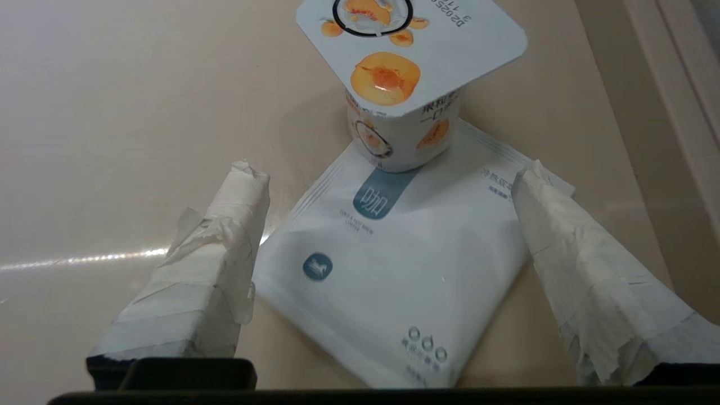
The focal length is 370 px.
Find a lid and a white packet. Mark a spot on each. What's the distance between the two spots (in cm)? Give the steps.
Lid: at (406, 49), depth ≈ 11.0 cm
White packet: at (391, 259), depth ≈ 14.5 cm
Gap in the image plane ≈ 6.8 cm
Depth gap = 14.5 - 11.0 = 3.5 cm
Total distance = √(gap in the image plane² + depth gap²) = √(6.8² + 3.5²) = 7.6 cm
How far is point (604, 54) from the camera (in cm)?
17.5
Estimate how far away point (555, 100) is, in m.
0.175
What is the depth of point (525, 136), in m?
0.169
